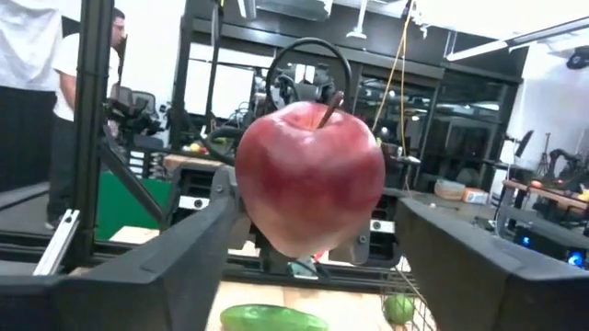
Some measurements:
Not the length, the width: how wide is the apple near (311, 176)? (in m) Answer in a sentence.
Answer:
The apple near (311, 176) is roughly 0.061 m across.
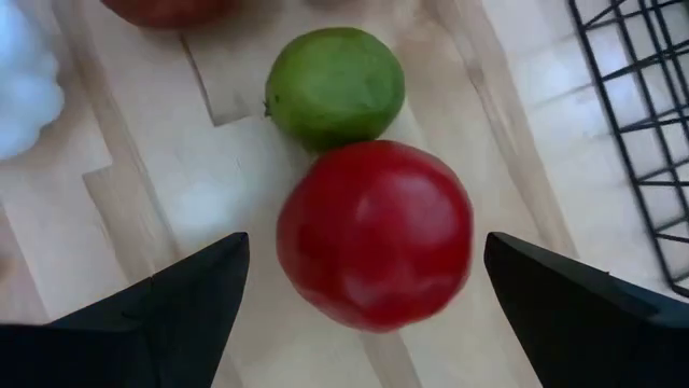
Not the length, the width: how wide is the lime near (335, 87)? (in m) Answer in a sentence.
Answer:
The lime near (335, 87) is roughly 0.046 m across.
